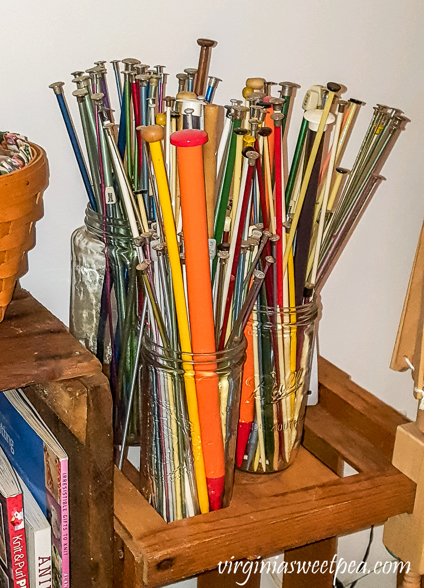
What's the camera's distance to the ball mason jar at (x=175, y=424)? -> 38.8 in
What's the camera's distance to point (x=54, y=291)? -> 46.9 in
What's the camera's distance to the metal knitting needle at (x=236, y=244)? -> 37.6 in
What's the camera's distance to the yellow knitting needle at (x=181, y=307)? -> 37.1 in
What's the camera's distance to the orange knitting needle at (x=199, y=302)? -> 37.0 in
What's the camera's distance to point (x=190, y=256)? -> 36.3 in
